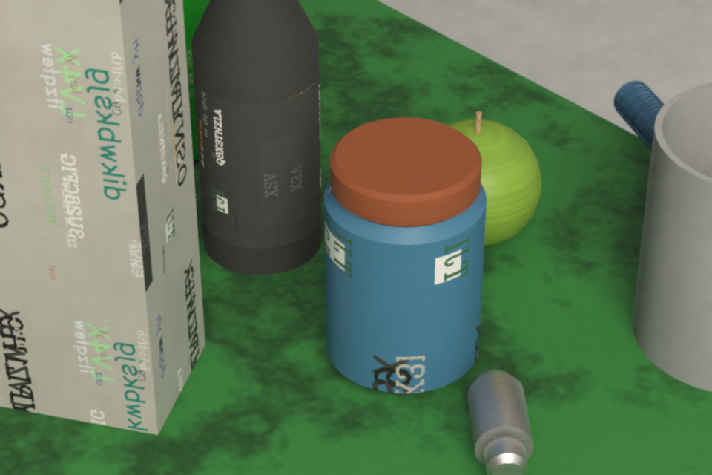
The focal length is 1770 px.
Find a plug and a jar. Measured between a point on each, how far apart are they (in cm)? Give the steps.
Plug: at (500, 423), depth ≈ 68.1 cm
Jar: at (404, 254), depth ≈ 68.0 cm
Gap across the image ≈ 7.5 cm
Depth gap = 68.1 - 68.0 = 0.1 cm
Straight-line distance = √(gap across the image² + depth gap²) = √(7.5² + 0.1²) = 7.5 cm
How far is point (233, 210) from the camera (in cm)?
77.8
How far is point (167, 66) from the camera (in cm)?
65.3
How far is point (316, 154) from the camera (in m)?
0.780
